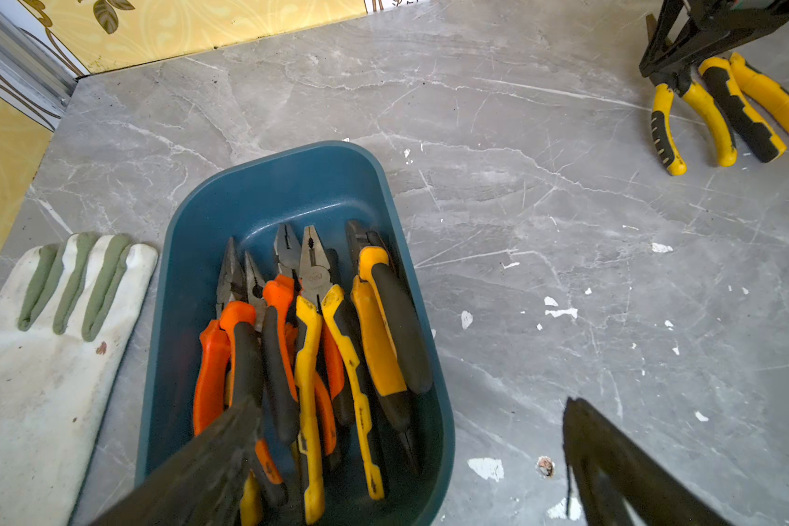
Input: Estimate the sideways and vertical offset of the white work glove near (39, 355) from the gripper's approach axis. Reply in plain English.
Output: Go 29.8 centimeters left and 10.6 centimeters down.
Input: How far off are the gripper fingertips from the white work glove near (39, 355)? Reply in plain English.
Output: Around 34.0 centimeters, I'd say.
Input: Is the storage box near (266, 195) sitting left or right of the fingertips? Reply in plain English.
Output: Left for the storage box near (266, 195).
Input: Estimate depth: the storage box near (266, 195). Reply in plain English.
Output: Maybe 27.0 centimeters.
